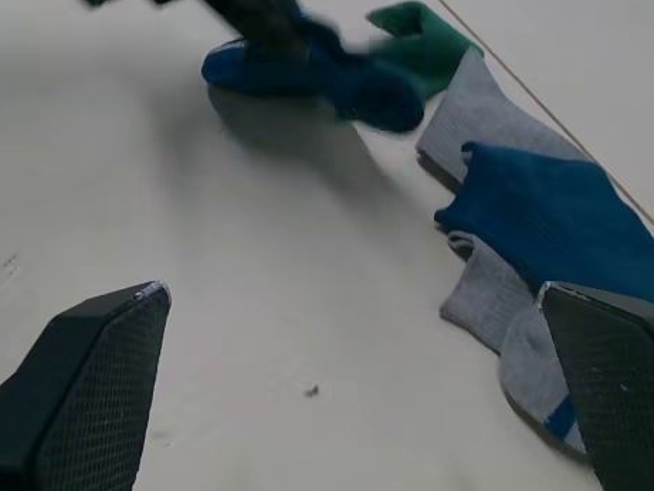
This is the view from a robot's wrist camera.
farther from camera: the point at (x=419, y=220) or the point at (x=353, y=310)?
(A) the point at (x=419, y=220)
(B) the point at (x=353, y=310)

A

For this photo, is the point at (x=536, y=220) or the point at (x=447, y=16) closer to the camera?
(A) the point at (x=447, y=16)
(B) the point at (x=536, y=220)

B

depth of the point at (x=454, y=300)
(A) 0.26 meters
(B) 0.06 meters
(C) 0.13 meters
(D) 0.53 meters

A

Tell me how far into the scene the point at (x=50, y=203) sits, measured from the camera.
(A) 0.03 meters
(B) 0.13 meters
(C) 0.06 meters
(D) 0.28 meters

D

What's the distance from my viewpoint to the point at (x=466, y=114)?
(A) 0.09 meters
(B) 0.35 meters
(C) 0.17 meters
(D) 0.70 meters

B

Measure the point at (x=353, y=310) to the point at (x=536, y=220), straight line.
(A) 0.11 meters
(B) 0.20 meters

A

